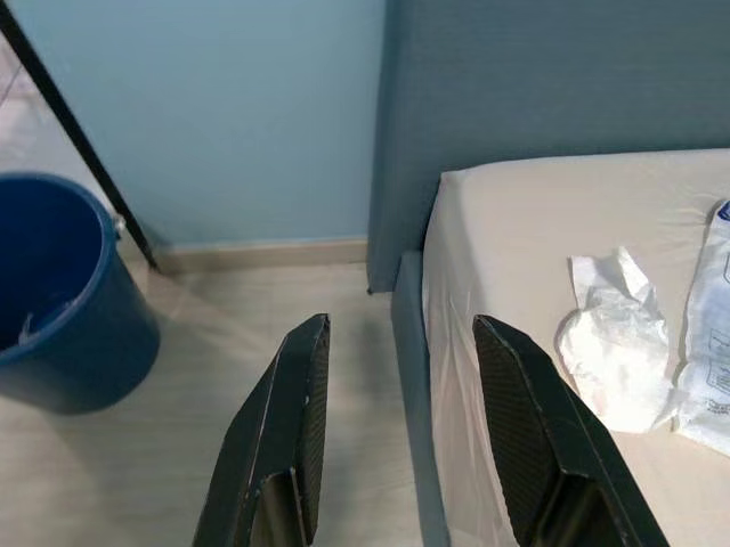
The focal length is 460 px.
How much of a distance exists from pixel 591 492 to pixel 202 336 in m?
0.91

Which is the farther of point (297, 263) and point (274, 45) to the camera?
point (297, 263)

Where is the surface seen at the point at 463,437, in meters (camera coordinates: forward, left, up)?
(0.465, -0.099, -0.170)

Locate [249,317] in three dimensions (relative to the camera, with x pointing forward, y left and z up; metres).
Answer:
(0.916, 0.233, -0.095)

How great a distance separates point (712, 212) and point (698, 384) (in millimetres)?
258

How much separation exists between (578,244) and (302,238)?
55.1cm

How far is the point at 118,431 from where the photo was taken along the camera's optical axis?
0.83 m

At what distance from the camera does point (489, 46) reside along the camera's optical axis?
1.572 ft

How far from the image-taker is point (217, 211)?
830 mm

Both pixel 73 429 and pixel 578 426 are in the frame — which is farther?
pixel 73 429

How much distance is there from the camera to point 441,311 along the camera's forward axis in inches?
21.96

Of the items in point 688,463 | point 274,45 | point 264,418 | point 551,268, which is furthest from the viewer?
point 274,45

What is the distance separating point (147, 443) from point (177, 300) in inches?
10.77

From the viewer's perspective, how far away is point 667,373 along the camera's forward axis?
0.41 metres

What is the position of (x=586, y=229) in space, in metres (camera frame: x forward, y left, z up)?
(0.525, -0.253, 0.046)

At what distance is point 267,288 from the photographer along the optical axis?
94.8cm

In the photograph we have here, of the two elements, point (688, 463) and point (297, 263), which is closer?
point (688, 463)

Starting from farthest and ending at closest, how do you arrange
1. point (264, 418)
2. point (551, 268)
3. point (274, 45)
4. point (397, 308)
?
point (397, 308) → point (274, 45) → point (551, 268) → point (264, 418)

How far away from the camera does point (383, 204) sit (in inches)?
27.55

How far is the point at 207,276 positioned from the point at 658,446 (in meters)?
0.83

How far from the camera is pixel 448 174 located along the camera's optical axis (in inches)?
23.22

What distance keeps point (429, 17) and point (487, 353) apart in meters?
0.44

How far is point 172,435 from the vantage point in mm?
827
